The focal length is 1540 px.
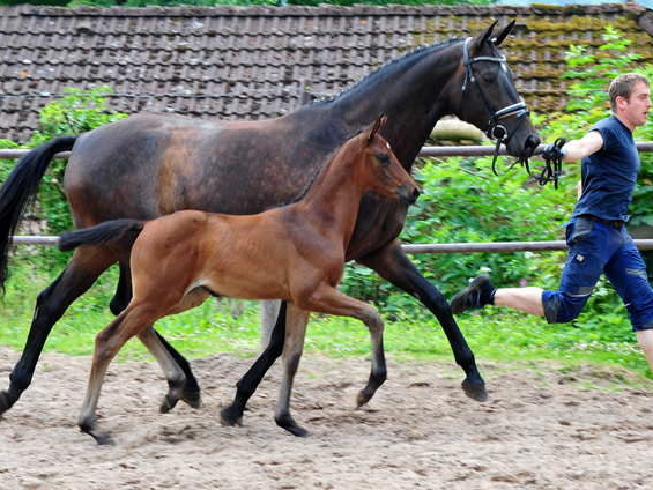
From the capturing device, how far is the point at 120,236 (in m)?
7.93

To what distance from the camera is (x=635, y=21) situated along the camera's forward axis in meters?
21.3

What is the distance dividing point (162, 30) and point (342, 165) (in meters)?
14.9

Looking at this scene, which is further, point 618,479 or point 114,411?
point 114,411

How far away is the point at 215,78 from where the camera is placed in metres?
20.1

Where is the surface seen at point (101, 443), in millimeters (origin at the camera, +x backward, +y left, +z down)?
(-7475, 1096, 964)

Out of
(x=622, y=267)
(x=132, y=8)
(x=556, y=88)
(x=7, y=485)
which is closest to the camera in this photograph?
(x=7, y=485)

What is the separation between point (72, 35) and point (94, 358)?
15401 millimetres

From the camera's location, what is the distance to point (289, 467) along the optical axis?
6.49 m

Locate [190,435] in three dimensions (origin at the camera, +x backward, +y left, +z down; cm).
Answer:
(-777, 69, 96)

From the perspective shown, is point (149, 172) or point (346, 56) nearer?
point (149, 172)

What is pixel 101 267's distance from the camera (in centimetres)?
900

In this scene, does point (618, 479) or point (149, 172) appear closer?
point (618, 479)

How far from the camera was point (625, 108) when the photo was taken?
27.2 ft

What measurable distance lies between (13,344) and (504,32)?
4.85m

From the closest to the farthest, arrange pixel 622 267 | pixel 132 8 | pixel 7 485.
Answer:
1. pixel 7 485
2. pixel 622 267
3. pixel 132 8

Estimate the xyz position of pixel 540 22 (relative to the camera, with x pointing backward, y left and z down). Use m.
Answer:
(-20.95, -2.91, -3.02)

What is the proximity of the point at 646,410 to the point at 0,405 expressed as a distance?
138 inches

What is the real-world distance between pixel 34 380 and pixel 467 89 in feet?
11.3

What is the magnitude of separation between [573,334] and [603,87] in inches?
130

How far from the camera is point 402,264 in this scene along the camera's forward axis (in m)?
8.88

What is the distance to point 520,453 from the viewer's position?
6808 millimetres

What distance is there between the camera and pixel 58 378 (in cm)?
990
